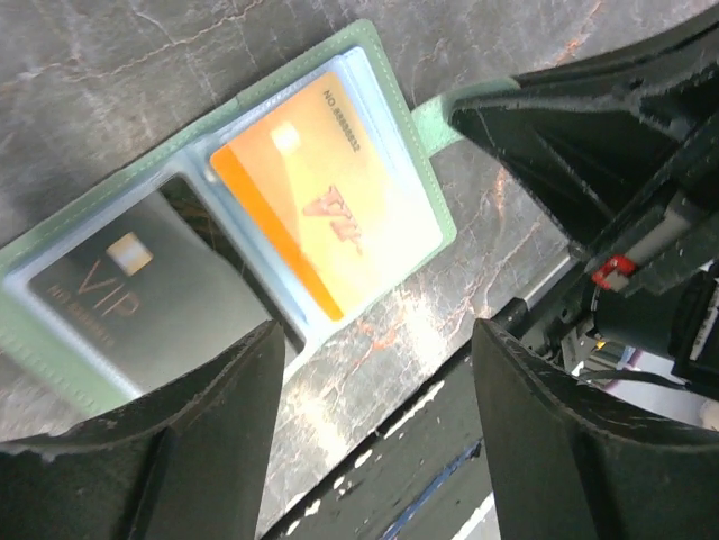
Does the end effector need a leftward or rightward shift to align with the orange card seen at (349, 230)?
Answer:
left
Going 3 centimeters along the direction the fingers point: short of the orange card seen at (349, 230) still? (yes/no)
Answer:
yes
